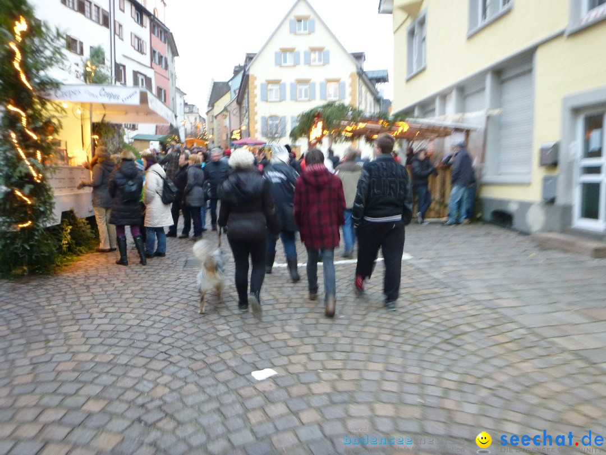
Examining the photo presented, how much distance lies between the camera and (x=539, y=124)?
9375 millimetres

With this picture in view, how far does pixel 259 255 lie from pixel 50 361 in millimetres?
2114

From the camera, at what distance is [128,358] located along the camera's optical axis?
4191 millimetres

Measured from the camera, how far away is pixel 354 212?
5355 millimetres

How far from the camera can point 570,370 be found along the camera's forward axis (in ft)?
12.7

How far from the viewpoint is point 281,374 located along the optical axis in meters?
3.84

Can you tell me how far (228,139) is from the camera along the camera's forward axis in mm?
58781

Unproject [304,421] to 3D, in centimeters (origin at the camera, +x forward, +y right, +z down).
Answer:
(315, 1, 122)

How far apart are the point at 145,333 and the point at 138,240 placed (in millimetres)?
3332

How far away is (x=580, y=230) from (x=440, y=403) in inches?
241

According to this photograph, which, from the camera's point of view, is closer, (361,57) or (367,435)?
(367,435)

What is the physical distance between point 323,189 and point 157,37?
45.5 metres

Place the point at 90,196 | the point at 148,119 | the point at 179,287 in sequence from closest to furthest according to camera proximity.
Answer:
the point at 179,287, the point at 90,196, the point at 148,119

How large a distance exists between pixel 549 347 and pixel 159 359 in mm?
3318

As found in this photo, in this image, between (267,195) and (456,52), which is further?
(456,52)

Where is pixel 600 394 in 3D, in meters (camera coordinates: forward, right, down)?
(3.50, 2.07, 1.16)

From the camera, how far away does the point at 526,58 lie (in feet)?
33.2

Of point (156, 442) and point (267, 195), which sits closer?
point (156, 442)

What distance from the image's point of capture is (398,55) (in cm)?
1867

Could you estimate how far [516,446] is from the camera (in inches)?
114

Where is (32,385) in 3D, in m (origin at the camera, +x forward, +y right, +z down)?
(3.67, -1.98, 1.16)

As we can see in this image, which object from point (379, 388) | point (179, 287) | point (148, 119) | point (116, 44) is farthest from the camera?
point (116, 44)

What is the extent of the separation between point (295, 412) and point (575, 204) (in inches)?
282
